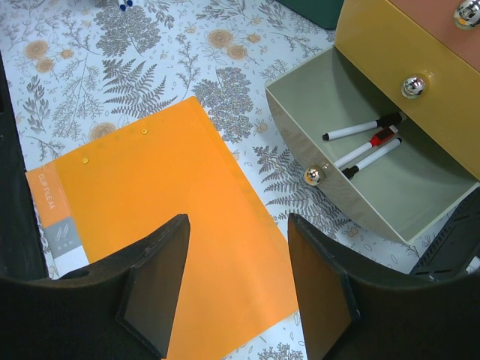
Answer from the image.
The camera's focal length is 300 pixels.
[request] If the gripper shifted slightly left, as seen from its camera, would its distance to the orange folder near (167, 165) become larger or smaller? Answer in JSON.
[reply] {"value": "smaller"}
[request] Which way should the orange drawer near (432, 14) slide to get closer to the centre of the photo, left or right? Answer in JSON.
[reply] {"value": "left"}
